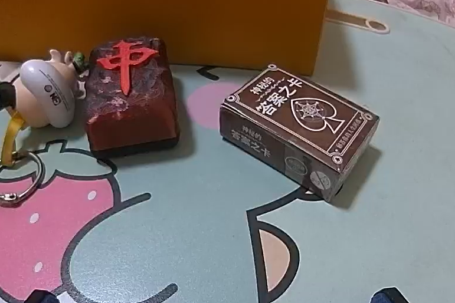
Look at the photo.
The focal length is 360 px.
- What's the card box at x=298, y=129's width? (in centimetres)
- ~5.5 cm
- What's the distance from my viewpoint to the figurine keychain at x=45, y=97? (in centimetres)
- ~14.1 cm
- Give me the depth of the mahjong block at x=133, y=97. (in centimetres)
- ~13.6 cm
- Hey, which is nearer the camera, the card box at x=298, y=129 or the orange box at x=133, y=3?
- The card box
